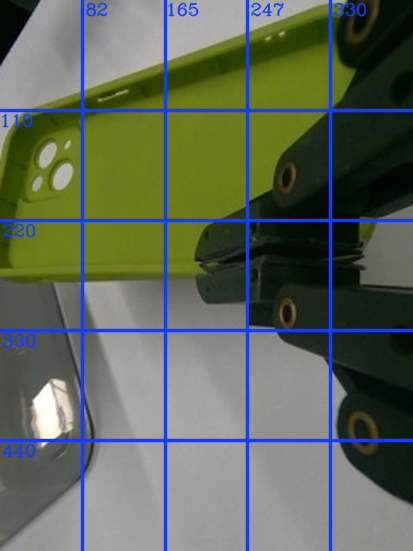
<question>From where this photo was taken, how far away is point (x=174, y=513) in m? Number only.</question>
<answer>0.141</answer>
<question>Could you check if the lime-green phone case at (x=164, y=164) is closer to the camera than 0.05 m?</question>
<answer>No.</answer>
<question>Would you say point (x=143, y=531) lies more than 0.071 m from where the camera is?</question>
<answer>Yes.</answer>
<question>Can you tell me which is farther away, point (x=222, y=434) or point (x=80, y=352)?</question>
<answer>point (x=80, y=352)</answer>
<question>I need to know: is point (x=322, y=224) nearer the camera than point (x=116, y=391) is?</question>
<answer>Yes.</answer>
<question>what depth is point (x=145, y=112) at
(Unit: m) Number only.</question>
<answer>0.143</answer>
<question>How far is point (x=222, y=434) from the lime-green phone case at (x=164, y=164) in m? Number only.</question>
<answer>0.103</answer>
